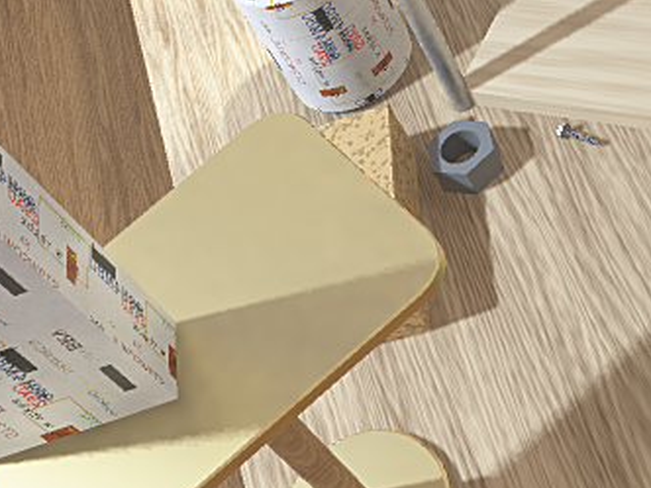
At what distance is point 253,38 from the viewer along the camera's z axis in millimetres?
940

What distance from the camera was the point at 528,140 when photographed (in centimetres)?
78.1

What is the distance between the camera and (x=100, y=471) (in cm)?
51.3

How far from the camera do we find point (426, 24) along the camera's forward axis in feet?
2.49
